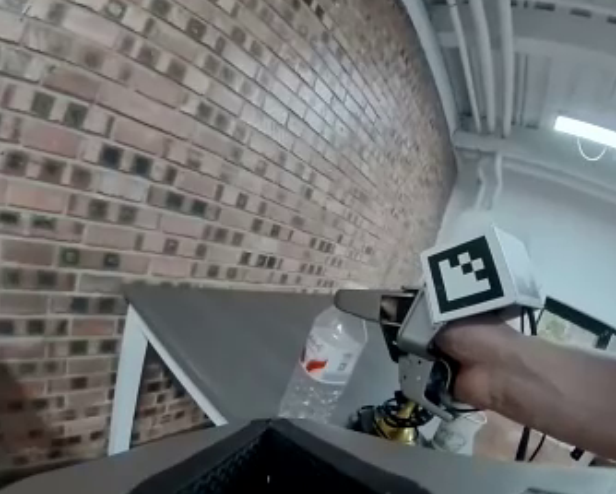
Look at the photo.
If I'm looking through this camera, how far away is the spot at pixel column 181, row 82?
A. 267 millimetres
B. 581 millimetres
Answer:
B
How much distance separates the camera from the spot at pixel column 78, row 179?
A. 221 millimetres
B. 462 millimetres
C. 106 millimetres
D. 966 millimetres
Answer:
B
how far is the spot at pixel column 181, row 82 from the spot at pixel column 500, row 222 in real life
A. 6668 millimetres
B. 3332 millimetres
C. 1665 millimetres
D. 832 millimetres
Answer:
B
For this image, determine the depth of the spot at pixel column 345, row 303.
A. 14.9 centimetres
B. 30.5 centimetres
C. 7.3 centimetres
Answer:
B
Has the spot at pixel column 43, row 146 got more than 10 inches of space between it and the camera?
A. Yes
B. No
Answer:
A
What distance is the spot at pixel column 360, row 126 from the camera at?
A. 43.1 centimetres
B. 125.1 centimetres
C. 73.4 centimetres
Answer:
B
